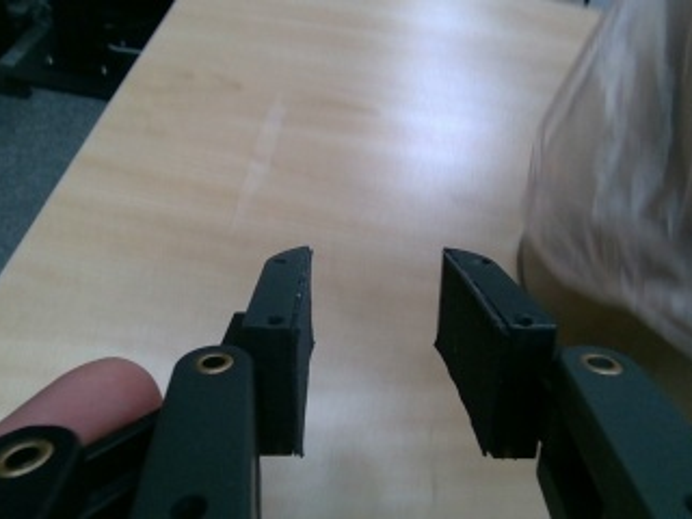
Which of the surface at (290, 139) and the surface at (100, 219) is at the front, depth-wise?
The surface at (100, 219).
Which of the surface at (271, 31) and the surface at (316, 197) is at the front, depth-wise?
The surface at (316, 197).
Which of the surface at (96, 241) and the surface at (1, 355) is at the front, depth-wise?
The surface at (1, 355).
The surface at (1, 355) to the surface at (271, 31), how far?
~9 in.
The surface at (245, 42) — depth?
~10 in.
